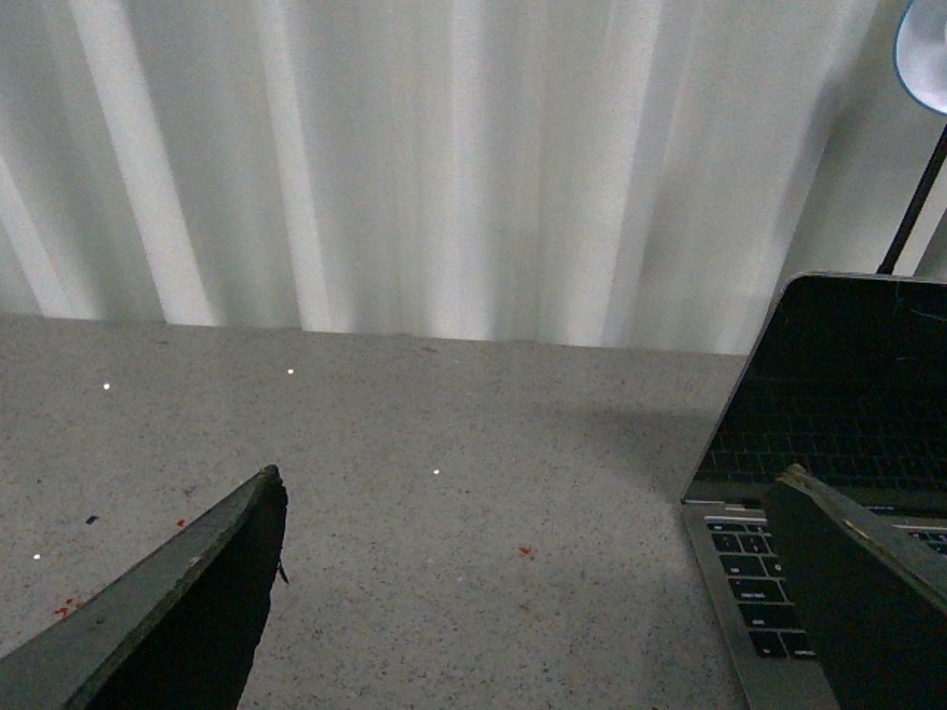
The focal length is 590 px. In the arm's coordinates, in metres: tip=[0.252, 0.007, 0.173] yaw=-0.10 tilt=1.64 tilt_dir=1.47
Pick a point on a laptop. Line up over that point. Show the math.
Laptop: pixel (829, 443)
Where the gripper would land: below the image
Gap right in the image ~ 0.224 m
Gap up in the image ~ 0.231 m
Image right, in the arm's axes = (cos(yaw), sin(yaw)) = (cos(-0.10), sin(-0.10)) = (0.995, -0.100)
Image up, in the arm's axes = (-sin(yaw), cos(yaw)) = (0.100, 0.995)
Move = gap right * image right + gap up * image up = 0.224 * (0.995, -0.100) + 0.231 * (0.100, 0.995) = (0.246, 0.207) m
Target = tip + move = (0.252, 0.007) + (0.246, 0.207) = (0.498, 0.214) m
Distance to move = sqrt(0.246**2 + 0.207**2) = 0.322 m
Lined up to begin with (within 0.02 m)? 0.322 >= 0.02, so no
